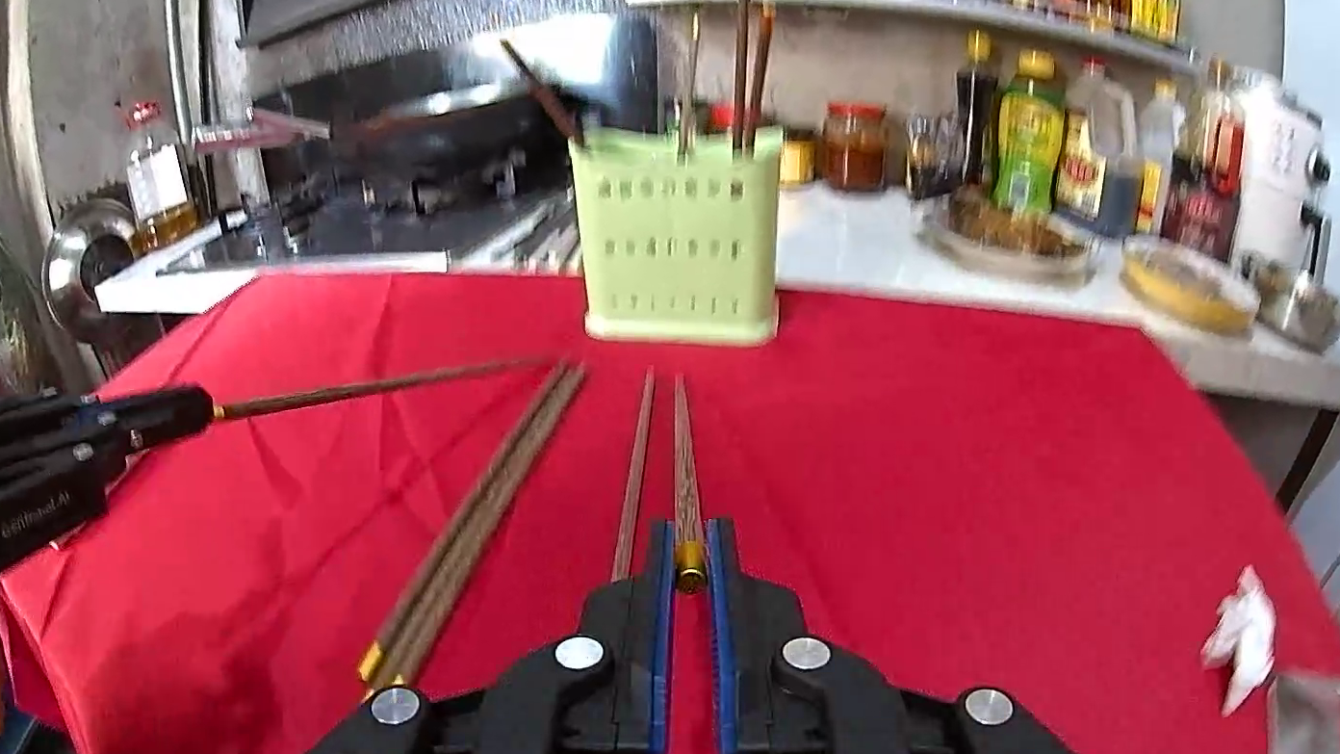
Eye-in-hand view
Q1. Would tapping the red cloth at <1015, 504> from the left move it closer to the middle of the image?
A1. No.

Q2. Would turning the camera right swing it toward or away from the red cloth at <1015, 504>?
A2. Toward.

